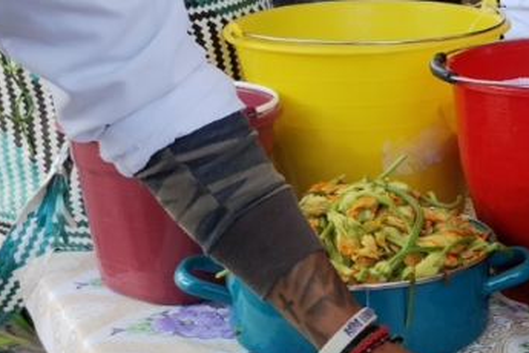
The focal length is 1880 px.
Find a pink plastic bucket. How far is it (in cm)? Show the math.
Location: (146, 221)
Opposite edges: (98, 273), (259, 86)
Size in pixels = √((259 - 98)² + (273 - 86)²) = 247 px
True size ≈ 28.0 cm
Depth = focal length · true size / size in pixels = 1880 · 28.0 / 247 = 213.1 cm
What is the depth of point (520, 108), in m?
2.056
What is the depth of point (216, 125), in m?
1.857
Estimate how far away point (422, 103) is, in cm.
225.4
